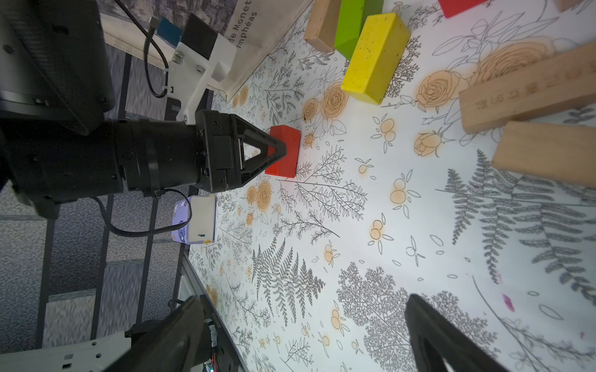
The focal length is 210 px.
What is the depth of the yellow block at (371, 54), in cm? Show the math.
Physical size ≈ 3.9 cm
Opposite edges: (355, 48), (397, 64)
Size in the image = √((397 - 355)² + (64 - 48)²) = 45 px
Depth = focal length × physical size / size in the image = 210 × 3.9 / 45 = 18.2 cm
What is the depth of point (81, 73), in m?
0.132
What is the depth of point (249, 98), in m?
0.409
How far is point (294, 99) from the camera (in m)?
0.298
